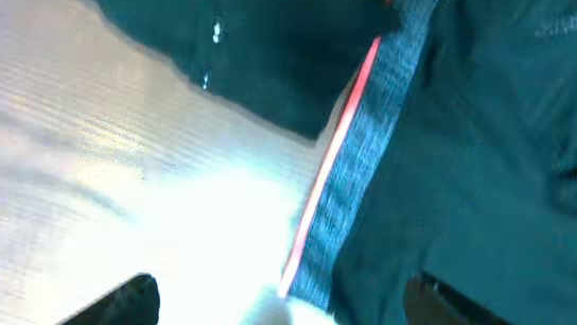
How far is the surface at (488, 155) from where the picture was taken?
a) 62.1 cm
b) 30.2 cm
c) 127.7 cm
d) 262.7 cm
b
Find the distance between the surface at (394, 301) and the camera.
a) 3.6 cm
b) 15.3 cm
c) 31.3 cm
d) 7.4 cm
c
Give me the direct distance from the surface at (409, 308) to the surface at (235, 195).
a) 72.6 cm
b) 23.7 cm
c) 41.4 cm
b
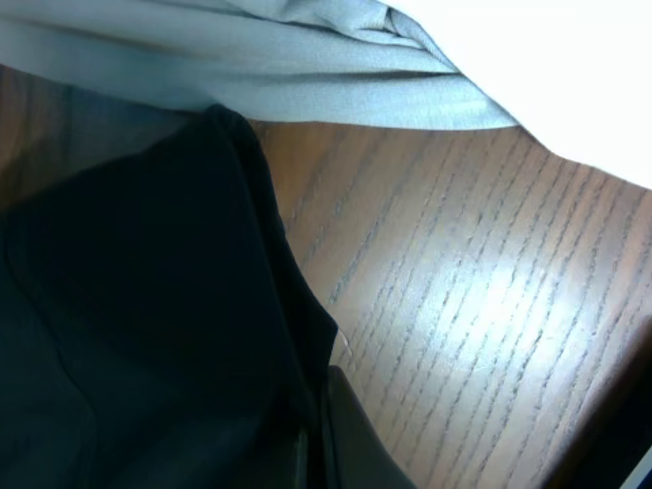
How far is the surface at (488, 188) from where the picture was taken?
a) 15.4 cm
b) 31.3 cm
a
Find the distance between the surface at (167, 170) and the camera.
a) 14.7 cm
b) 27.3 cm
a
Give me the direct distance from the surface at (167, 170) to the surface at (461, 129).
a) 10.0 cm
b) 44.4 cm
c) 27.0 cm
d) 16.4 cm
a
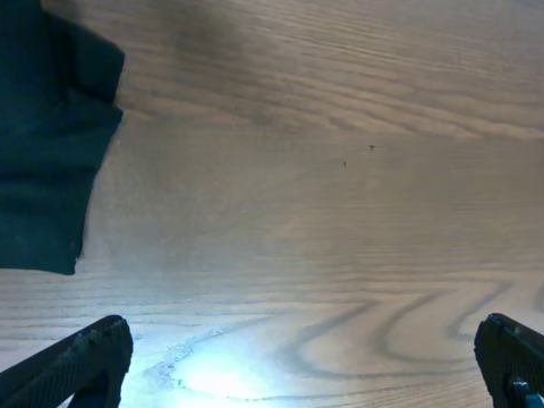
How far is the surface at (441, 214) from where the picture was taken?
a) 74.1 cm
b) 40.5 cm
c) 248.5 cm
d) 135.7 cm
b
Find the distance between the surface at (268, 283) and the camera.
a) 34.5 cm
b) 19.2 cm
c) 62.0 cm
a
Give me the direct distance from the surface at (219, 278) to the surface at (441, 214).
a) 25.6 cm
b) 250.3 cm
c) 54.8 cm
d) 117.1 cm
a
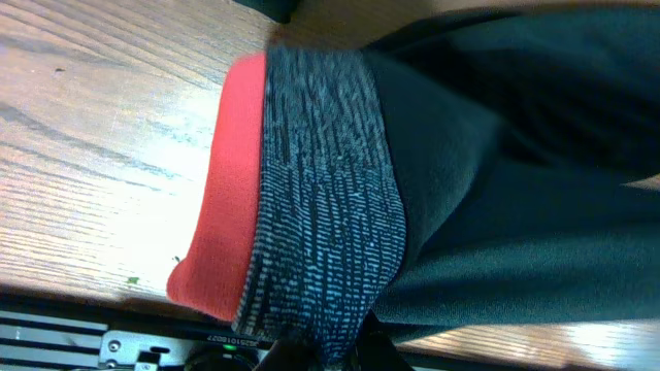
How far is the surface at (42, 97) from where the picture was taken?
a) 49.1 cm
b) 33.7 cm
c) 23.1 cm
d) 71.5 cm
c
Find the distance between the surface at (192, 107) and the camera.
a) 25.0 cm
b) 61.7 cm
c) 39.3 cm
a
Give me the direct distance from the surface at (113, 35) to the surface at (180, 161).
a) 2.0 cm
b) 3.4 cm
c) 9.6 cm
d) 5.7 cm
c
